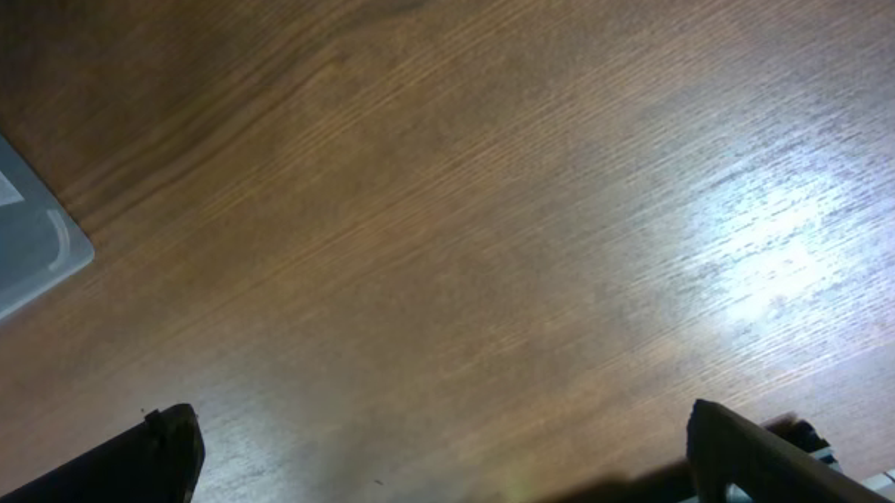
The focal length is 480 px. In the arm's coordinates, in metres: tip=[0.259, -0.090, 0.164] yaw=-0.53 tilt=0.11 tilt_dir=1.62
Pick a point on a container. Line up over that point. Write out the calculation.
Container: pixel (27, 247)
Where the gripper would land: (453, 213)
Offset right in the image ~ -0.234 m
Offset up in the image ~ -0.020 m
Image right, in the arm's axes = (cos(yaw), sin(yaw)) = (cos(-0.53), sin(-0.53)) = (0.863, -0.506)
Image up, in the arm's axes = (-sin(yaw), cos(yaw)) = (0.506, 0.863)
Move = offset right * image right + offset up * image up = -0.234 * (0.863, -0.506) + (-0.020) * (0.506, 0.863) = (-0.212, 0.101) m
Target = tip + move = (0.259, -0.090) + (-0.212, 0.101) = (0.047, 0.011) m
Length of the move = sqrt((-0.212)**2 + 0.101**2) = 0.235 m
Lined up to begin with (within 0.02 m)? 0.235 >= 0.02, so no
